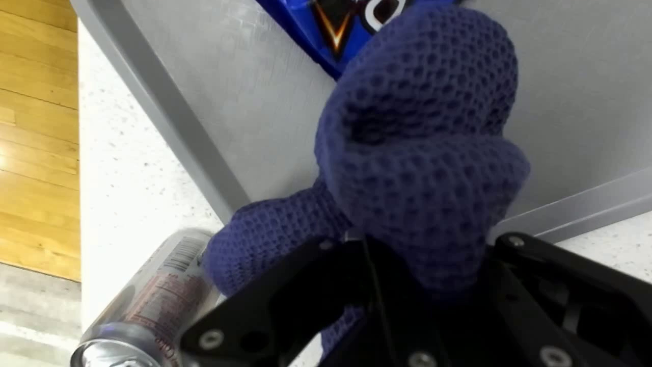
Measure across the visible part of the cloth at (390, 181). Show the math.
Actual size ≈ 6.0 cm
Endpoints: (318, 125), (483, 254)
Size in the image = √((483 − 318)² + (254 − 125)²) = 209 px
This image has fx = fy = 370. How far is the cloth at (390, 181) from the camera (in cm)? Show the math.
Depth = focal length × actual size ÷ size in the image = 370 × 6.0 ÷ 209 = 10.6 cm
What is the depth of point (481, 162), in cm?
10.1
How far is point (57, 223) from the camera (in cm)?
137.6
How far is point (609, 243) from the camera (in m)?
0.263
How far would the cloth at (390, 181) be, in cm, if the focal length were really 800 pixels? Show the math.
Depth = focal length × actual size ÷ size in the image = 800 × 6.0 ÷ 209 = 23.0 cm
